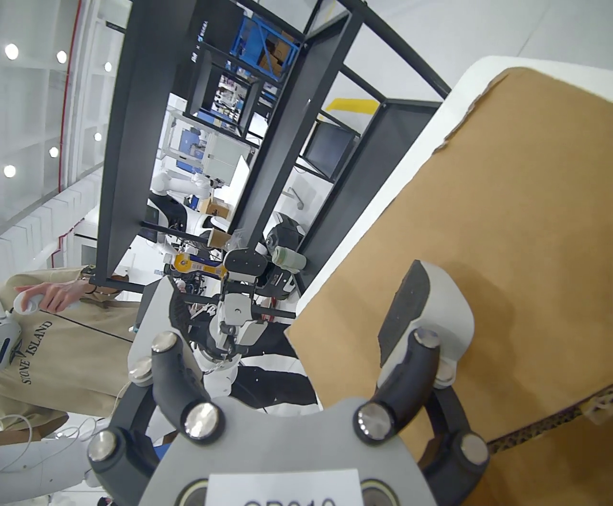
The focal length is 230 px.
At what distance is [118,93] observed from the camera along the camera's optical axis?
371 mm

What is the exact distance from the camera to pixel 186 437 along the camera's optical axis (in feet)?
0.179

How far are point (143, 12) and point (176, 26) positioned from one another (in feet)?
0.520

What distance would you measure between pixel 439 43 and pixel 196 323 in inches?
70.90

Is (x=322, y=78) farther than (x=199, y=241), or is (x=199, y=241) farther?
(x=199, y=241)

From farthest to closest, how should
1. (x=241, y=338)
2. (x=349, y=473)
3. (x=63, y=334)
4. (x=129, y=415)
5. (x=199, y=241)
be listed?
(x=199, y=241)
(x=63, y=334)
(x=241, y=338)
(x=129, y=415)
(x=349, y=473)

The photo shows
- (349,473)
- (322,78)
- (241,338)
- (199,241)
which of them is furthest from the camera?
(199,241)

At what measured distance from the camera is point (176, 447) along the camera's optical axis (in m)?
0.053

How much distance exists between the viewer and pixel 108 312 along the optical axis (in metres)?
0.742

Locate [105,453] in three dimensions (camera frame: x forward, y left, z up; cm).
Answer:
(5.7, 4.9, -5.2)

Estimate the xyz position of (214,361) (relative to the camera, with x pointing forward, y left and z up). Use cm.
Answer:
(33.8, 11.5, -15.6)

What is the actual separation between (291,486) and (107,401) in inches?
34.86

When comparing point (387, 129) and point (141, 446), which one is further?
point (387, 129)

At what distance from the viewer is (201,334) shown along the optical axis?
33.9cm

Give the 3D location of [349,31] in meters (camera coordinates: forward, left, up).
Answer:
(0.415, -0.109, 0.430)

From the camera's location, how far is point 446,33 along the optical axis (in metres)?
1.134

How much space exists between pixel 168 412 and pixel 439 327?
0.086 m

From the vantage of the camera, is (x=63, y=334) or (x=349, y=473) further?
(x=63, y=334)

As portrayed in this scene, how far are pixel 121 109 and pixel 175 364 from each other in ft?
1.620

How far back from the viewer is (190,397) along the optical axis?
0.064 metres

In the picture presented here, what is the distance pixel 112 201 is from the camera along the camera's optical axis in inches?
17.94

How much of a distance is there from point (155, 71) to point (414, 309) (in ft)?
2.014

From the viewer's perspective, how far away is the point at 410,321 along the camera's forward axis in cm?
8.0
